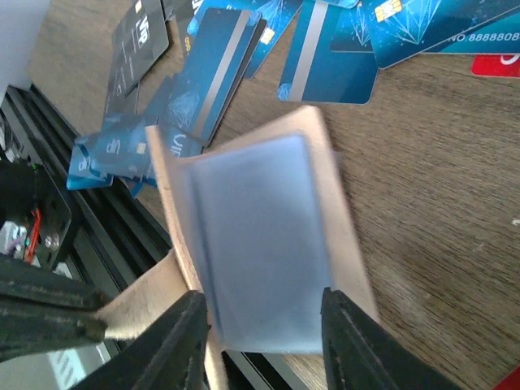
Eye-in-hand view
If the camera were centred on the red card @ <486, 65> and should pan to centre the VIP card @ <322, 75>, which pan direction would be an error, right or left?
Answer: right
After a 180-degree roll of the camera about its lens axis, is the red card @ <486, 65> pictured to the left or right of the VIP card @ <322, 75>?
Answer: left
